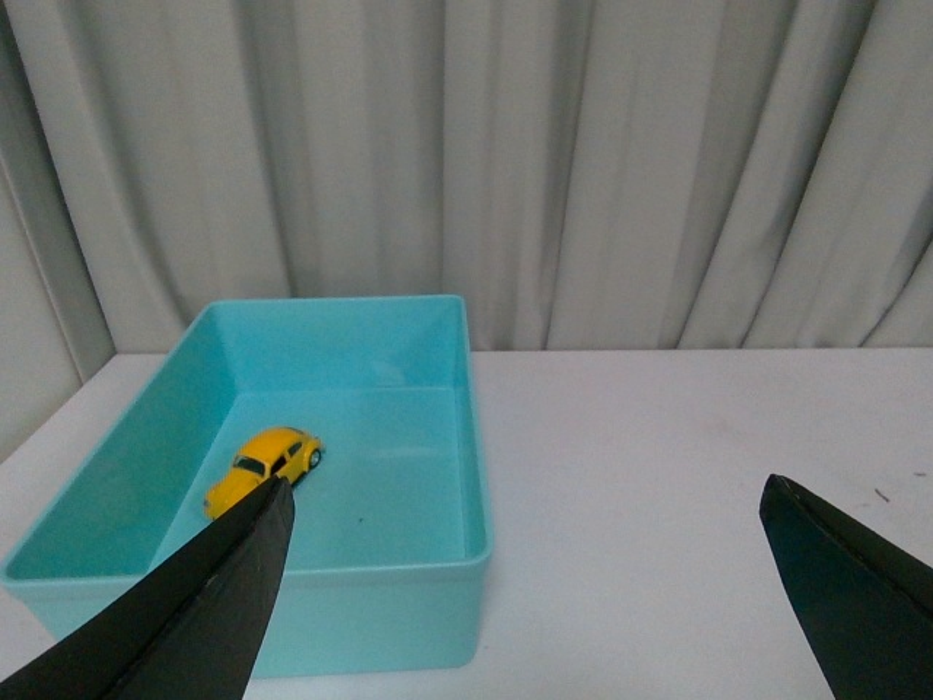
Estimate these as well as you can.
Question: How far should the end effector advance along its axis to be level with the blue box at (x=475, y=454)?
a: 7.9 inches
b: 4.0 inches
c: 15.5 inches
d: 2.0 inches
Answer: a

Question: Align with the toy car at (x=263, y=463): left or right?
a: right
b: left
Answer: b

Question: Along the direction of approach, how far does the toy car at (x=263, y=463) lie ahead of the tips?
a: 10.2 inches
b: 6.8 inches
Answer: a

Question: The blue box at (x=475, y=454) sideways from the fingers: how far? [inches]
Answer: 0.1 inches to the left.

